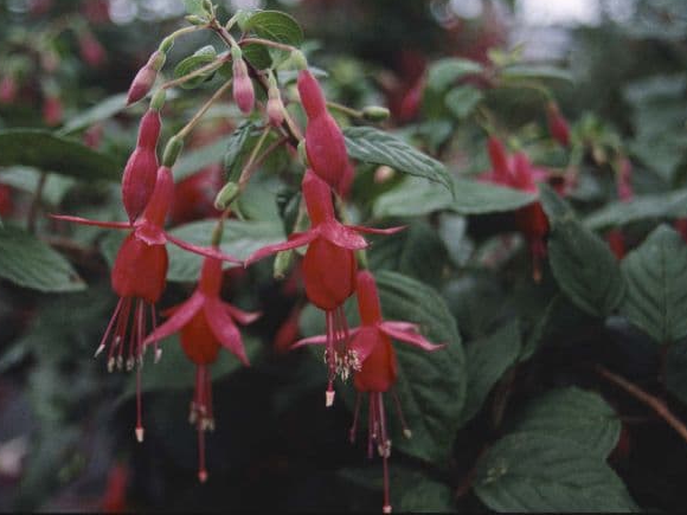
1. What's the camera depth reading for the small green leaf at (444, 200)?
The camera is 30.1cm from the small green leaf at (444, 200).
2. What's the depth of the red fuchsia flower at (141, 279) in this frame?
Roughly 24.2cm from the viewpoint.
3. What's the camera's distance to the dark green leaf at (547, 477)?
25.9cm, roughly.
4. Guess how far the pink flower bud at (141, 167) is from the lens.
Close to 23.6cm.
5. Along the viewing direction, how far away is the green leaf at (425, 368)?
Looks like 27.3cm.
